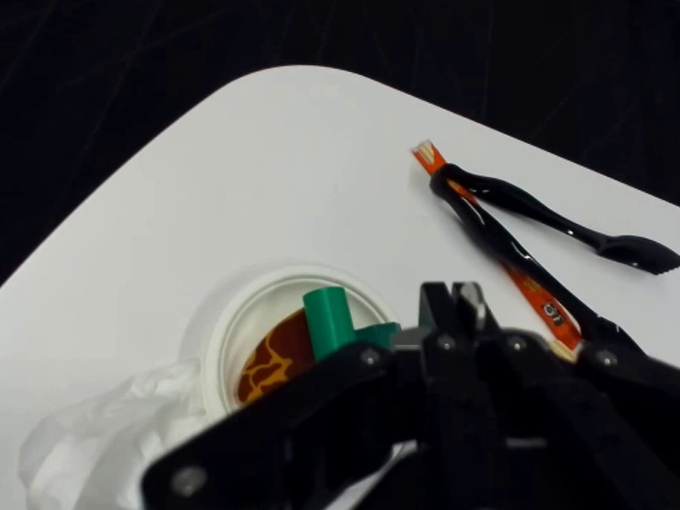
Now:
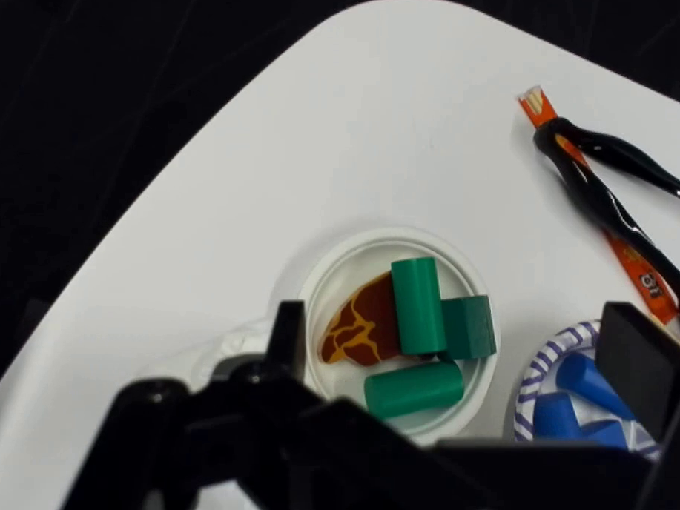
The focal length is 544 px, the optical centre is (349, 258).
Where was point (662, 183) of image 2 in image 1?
[550, 221]
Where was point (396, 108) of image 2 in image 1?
[299, 161]
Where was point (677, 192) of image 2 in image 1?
[568, 231]
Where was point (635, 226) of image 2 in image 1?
[528, 254]
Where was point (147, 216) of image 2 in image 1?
[48, 265]
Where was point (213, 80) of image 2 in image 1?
hidden
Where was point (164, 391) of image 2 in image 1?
on the gripper
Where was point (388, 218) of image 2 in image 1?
[299, 260]
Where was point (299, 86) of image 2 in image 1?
[204, 142]
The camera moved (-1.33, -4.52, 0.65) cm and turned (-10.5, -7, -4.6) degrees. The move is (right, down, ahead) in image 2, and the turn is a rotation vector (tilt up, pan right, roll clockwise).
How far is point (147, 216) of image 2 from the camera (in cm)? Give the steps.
In image 1: (48, 265)
Lens distortion: small
Without the rotation = (48, 265) rotated by (10.5, 7, 4.6) degrees = (130, 146)
Shift in y = 146 - 216 = -70 px
Pixels from centre = 146 - 258 = -112 px
Depth = (focal length * move down - pixels from centre * move ahead) / shift = (544 * (-4.52) - (-112) * 0.65) / (-70) = (-2458.88 - (-72.8)) / (-70) = -2386.08 / (-70) = 34.1 cm
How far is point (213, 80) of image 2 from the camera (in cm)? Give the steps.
In image 1: hidden, so can't triangulate
Depth ≈ 117.5 cm
